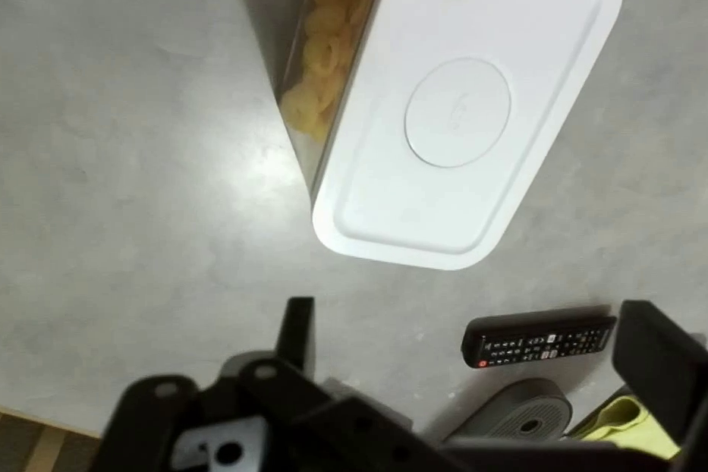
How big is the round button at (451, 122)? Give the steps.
Actual size ≈ 5.0 cm
Endpoints: (431, 164), (483, 61)
Apparent size = sqrt((483 - 431)^2 + (164 - 61)^2) = 115 px
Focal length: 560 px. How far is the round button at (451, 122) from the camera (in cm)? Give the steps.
Distance = focal length * actual size / apparent size = 560 * 5.0 / 115 = 24.3 cm
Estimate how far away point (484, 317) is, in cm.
57.4
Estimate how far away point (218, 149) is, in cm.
39.5
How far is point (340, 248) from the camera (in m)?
0.277
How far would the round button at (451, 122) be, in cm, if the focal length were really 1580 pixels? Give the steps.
Distance = focal length * actual size / apparent size = 1580 * 5.0 / 115 = 68.7 cm
